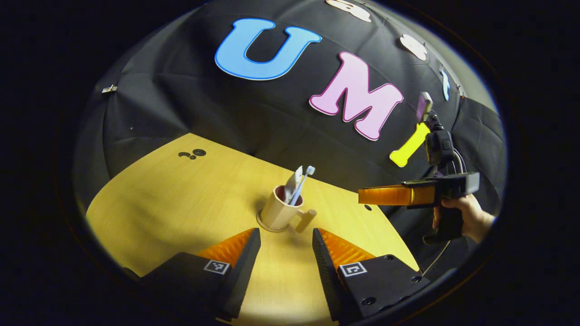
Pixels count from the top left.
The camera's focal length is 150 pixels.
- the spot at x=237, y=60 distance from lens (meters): 0.327
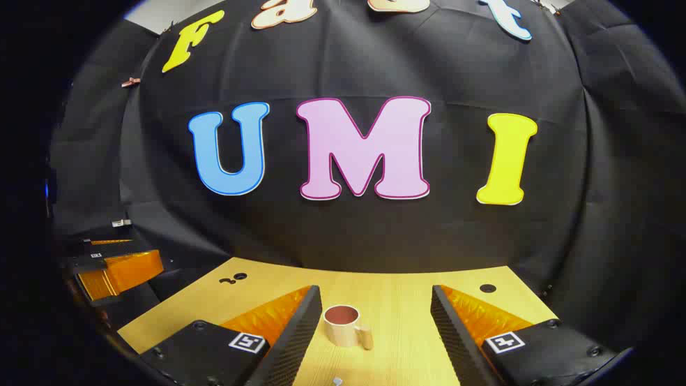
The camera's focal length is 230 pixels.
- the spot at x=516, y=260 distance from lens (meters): 0.587
